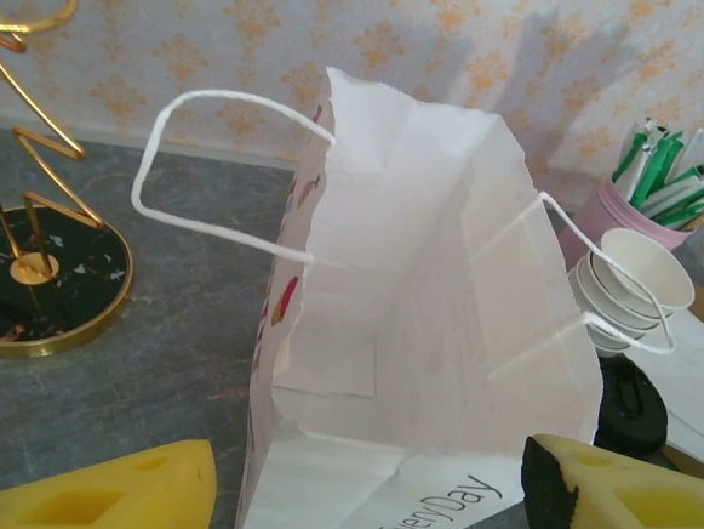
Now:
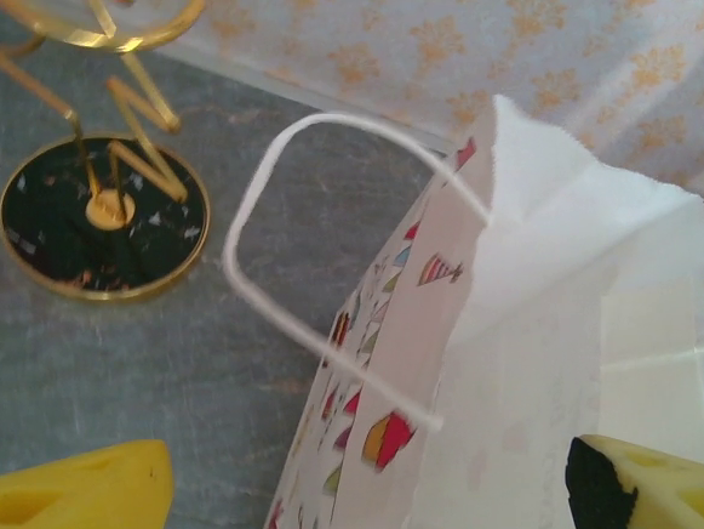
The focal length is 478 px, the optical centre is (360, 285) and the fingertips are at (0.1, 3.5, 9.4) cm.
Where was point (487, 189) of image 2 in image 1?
[332, 125]
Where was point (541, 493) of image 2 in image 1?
[457, 384]
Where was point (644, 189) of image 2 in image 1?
[458, 118]
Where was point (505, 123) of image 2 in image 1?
[338, 84]
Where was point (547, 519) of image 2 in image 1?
[463, 396]
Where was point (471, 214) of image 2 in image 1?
[323, 140]
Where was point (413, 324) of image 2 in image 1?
[295, 232]
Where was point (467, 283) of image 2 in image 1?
[323, 182]
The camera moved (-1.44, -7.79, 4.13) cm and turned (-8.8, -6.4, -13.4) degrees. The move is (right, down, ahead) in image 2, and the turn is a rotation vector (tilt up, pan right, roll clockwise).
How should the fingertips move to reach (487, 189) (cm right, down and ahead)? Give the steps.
In image 1: (332, 125)
Lens distortion: small
With the camera's turn undone = (332, 125) rotated by (8.8, 6.4, 13.4) degrees = (435, 42)
Disparity in y = 42 − 189 = -147 px
Pixels from centre = 42 − 285 = -243 px
Depth = (focal length × move down − pixels from centre × move ahead) / disparity = (478 × (-7.79) − (-243) × 4.13) / (-147) = (-3723.62 − (-1003.59)) / (-147) = -2720.03 / (-147) = 18.5 cm
Right of the camera = (x − centre x) × depth / focal length = (487 − 360) × 18.5 / 478 = 4.9 cm
Down from the camera = (y − centre y) × depth / focal length = (189 − 285) × 18.5 / 478 = -3.7 cm
From the fingertips = (right, down, depth) − fingertips = (4.9, -3.7, 18.5) − (0.1, 3.5, 9.4) = (4.8, -7.2, 9.1) cm
Is that point where the fingertips would close? no
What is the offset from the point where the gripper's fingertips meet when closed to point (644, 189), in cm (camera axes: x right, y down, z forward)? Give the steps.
In image 1: (458, 118)
Lens distortion: small
With the camera's turn undone = (458, 118) rotated by (8.8, 6.4, 13.4) degrees = (573, 61)
Disparity in y = 61 − 189 = -128 px
Pixels from centre = 61 − 285 = -224 px
Depth = (focal length × move down − pixels from centre × move ahead) / disparity = (478 × (-7.79) − (-224) × 4.13) / (-128) = (-3723.62 − (-925.12)) / (-128) = -2798.5 / (-128) = 21.9 cm
Right of the camera ≈ 13.2 cm
Down from the camera ≈ -4.4 cm
From the fingertips = (right, down, depth) − fingertips = (13.2, -4.4, 21.9) − (0.1, 3.5, 9.4) = (13.1, -7.9, 12.5) cm
Is that point where the fingertips would close? no
